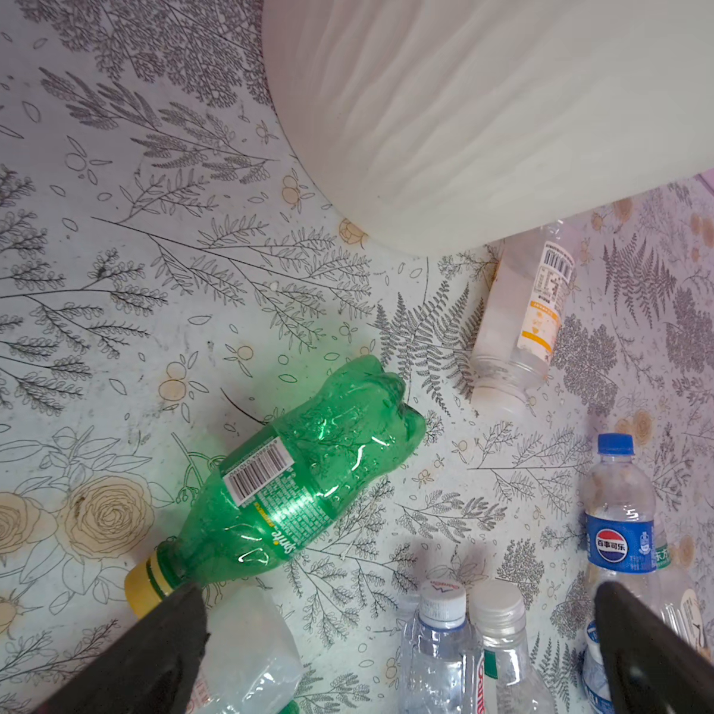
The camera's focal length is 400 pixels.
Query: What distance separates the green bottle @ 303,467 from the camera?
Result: 19.3 cm.
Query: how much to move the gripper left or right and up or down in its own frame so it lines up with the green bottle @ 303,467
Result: 4.7 cm to the left, 3.6 cm down.
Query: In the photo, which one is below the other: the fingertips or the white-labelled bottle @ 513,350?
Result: The fingertips.
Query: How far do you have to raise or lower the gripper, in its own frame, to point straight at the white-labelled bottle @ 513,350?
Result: 2.6 cm down.
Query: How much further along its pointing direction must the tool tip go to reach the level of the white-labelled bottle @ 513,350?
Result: 20.1 cm.
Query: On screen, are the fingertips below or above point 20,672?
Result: Above.
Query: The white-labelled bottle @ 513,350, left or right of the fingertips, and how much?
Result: 8.1 cm to the right.
